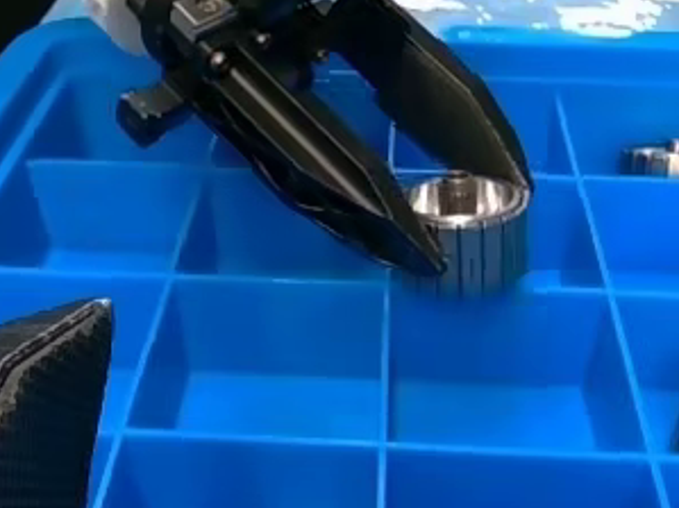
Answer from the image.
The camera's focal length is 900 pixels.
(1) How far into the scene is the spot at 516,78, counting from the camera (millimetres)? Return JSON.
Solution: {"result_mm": 284}
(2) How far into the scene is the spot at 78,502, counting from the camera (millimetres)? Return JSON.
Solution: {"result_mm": 88}
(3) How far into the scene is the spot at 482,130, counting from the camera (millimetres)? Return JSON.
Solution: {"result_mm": 231}
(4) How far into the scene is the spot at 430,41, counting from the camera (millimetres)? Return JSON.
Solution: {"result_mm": 238}
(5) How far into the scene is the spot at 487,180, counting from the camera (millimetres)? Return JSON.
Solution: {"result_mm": 228}
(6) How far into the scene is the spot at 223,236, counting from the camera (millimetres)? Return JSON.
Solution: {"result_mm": 266}
